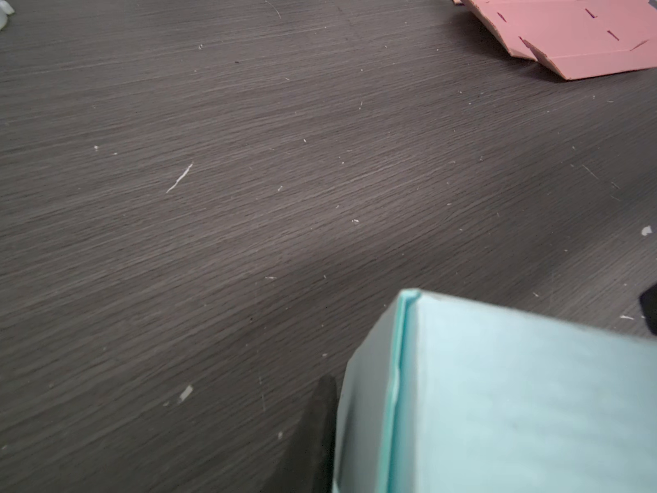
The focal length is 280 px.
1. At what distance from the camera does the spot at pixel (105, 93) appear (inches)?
About 8.2in from the camera.
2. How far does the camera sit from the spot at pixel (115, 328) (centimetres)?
Estimated at 14.8cm.
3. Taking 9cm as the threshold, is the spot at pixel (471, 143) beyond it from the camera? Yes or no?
yes
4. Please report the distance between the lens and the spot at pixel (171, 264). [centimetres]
16.2cm, roughly.
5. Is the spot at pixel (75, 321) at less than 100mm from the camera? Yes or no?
no
